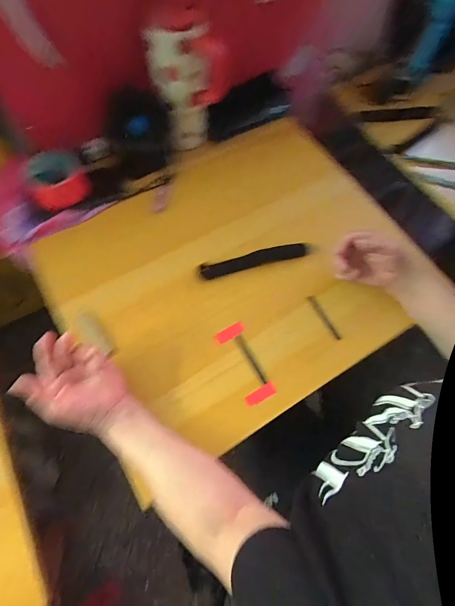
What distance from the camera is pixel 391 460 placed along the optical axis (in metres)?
0.28

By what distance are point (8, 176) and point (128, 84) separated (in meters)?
0.27

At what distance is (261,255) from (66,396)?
14.02 inches

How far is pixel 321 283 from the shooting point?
1.707ft

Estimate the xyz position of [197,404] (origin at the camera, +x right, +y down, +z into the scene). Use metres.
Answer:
(-0.044, 0.147, 0.440)

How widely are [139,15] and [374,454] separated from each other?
63.6cm

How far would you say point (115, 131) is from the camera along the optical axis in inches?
25.49

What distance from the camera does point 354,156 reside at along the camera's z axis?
1.11 meters

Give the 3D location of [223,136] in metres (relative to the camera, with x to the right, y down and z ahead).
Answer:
(-0.010, -0.423, 0.771)

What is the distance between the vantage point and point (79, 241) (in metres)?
0.53

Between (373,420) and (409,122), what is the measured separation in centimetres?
77.3

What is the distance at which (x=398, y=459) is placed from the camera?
28.2 cm

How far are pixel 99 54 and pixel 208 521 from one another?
705 millimetres

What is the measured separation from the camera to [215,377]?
18.12 inches

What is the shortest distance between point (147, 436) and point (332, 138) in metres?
1.06

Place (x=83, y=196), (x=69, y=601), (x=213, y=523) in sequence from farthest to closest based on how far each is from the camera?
1. (x=69, y=601)
2. (x=83, y=196)
3. (x=213, y=523)

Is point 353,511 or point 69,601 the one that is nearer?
point 353,511

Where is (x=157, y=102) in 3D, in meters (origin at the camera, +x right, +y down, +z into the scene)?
(-0.129, -0.370, 0.558)

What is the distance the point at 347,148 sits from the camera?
1080 millimetres

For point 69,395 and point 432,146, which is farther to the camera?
point 432,146

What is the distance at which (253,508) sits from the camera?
0.34 m

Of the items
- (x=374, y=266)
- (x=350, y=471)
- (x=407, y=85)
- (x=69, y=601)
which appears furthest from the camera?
(x=407, y=85)
